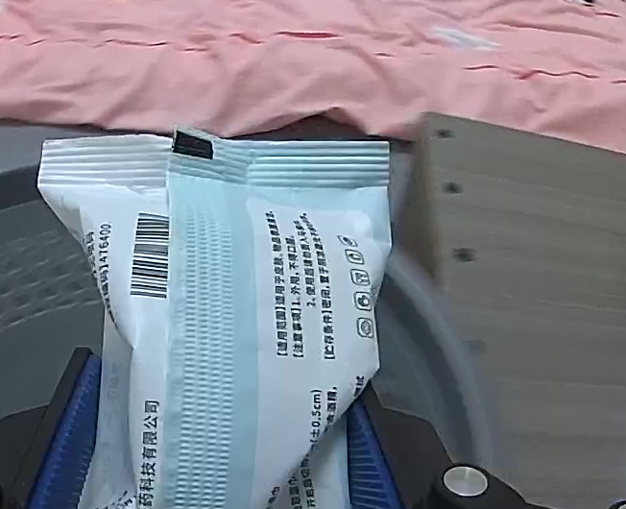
[request] Pick the farther one: the spot at pixel (55, 32) or the spot at pixel (410, 396).
[reply] spot at pixel (55, 32)
[request] Could you work out the distance between the spot at pixel (209, 46) and the spot at pixel (361, 340) (mm)?
[reply] 474
[request] depth of the spot at pixel (120, 219)
Report lengths in mm.
[reply] 101
[request] How far does the spot at pixel (361, 340) lie from the point of view of this shot (mm)?
[reply] 103
[request] The spot at pixel (120, 219) is how far from the spot at pixel (410, 396) (mm)?
[reply] 145
